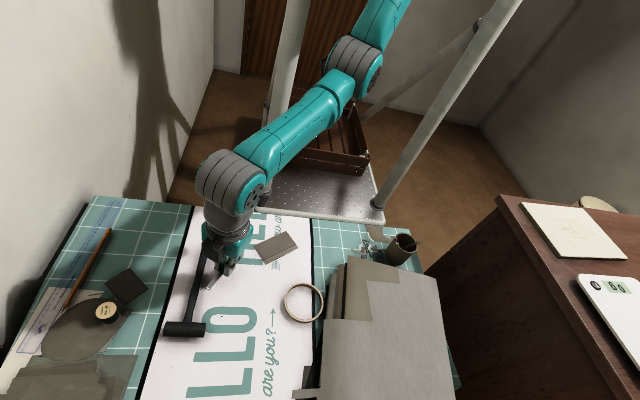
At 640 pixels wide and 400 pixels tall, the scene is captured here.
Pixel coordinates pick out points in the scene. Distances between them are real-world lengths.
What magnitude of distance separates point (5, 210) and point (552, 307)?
3.064 feet

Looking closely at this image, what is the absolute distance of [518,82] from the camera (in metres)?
2.425

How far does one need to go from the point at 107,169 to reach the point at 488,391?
1.054 metres

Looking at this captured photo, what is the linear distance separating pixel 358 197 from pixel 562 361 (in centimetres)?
90.8

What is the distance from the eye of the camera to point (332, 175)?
138.6 cm

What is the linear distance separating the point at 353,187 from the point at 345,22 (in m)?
1.404

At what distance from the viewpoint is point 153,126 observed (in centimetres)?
104.1

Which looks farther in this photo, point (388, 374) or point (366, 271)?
point (366, 271)

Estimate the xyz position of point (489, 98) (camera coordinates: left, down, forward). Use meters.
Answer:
(-1.496, -0.896, 2.562)

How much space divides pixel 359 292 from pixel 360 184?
2.725ft

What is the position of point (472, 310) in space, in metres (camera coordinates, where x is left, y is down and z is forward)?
(-0.378, 0.274, 0.720)

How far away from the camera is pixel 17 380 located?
0.418m

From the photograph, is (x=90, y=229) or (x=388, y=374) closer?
(x=388, y=374)

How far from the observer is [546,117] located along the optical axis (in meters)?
2.156

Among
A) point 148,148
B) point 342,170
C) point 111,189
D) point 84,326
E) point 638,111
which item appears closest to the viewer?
point 84,326

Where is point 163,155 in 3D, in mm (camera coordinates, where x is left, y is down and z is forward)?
(650, -185, 1206)

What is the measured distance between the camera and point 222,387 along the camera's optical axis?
0.483m

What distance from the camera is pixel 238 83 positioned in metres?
2.147

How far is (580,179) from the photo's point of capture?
1885 millimetres

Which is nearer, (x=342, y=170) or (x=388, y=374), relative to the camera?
(x=388, y=374)

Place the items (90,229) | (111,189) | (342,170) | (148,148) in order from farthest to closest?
(342,170) → (148,148) → (111,189) → (90,229)

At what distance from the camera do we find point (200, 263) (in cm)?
59.5

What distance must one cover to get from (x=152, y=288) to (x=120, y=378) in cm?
14.9
